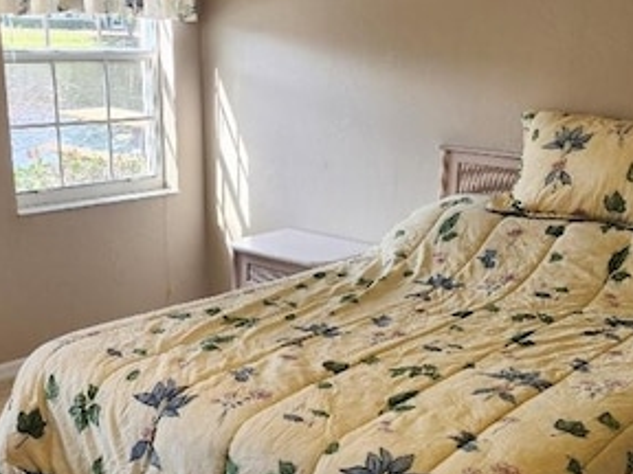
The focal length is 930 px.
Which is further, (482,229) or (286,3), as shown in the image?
(286,3)

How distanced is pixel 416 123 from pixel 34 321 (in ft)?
5.84

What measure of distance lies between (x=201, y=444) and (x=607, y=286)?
4.79 feet

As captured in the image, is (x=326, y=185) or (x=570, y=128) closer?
(x=570, y=128)

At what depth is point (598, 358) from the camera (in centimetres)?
227

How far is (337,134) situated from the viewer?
3.97 m

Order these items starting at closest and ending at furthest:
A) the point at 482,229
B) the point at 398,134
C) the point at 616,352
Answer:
1. the point at 616,352
2. the point at 482,229
3. the point at 398,134

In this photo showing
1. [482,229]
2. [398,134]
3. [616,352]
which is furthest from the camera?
[398,134]

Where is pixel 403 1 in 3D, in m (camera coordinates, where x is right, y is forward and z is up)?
(0.34, 3.69, 0.90)

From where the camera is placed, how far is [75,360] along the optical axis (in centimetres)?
226

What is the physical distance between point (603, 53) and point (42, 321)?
2.47 meters

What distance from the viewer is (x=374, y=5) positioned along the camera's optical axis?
12.4 ft

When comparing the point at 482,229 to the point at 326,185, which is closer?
the point at 482,229

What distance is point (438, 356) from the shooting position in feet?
7.49

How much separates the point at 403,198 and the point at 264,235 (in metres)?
0.66

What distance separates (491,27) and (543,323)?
4.35 ft

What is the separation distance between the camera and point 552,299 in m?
2.78

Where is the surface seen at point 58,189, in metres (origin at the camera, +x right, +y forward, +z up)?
(-1.08, 4.03, 0.19)

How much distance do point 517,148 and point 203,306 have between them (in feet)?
4.64

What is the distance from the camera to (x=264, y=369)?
7.09 feet

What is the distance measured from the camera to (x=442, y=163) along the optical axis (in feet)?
11.9

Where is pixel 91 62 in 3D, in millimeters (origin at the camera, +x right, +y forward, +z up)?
(-941, 4079, 721)

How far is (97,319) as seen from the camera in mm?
4172
